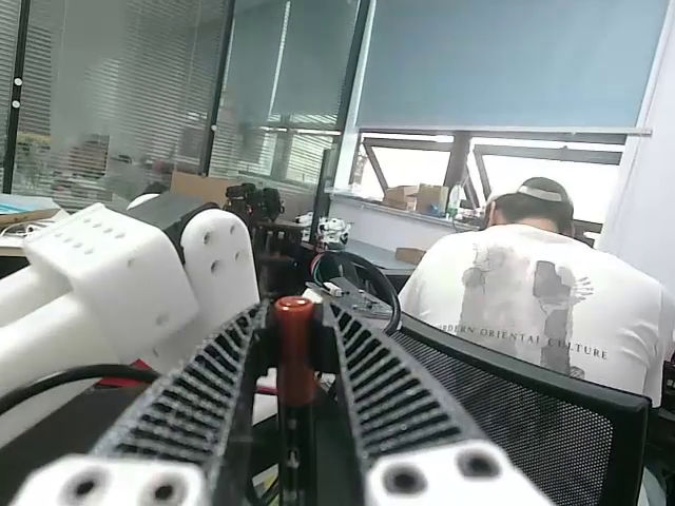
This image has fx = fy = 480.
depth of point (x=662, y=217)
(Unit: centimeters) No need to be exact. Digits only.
197

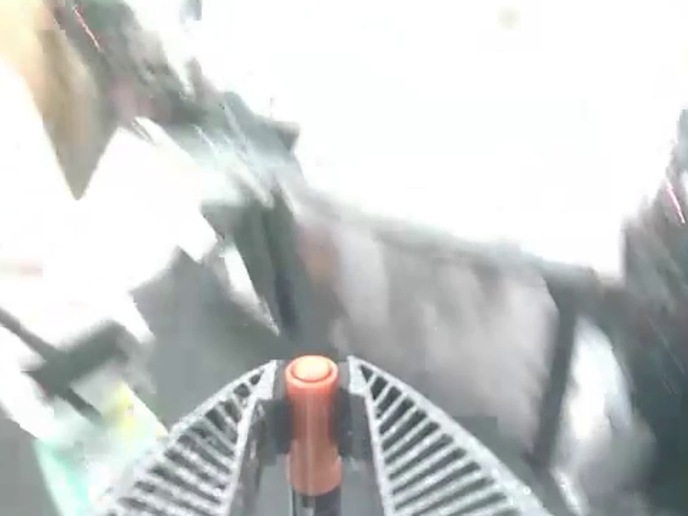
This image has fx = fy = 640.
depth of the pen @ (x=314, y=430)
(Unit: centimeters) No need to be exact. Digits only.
12

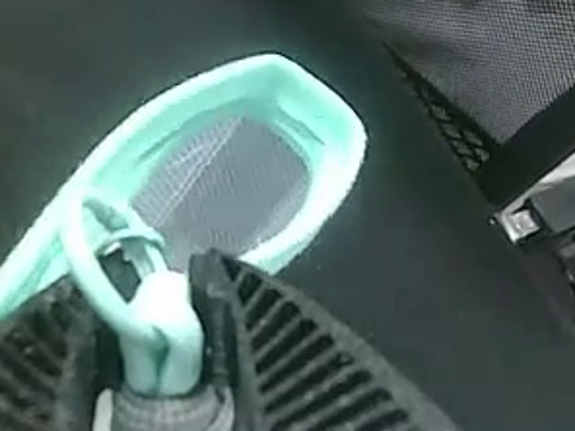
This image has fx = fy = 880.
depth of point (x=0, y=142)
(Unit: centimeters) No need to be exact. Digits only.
40

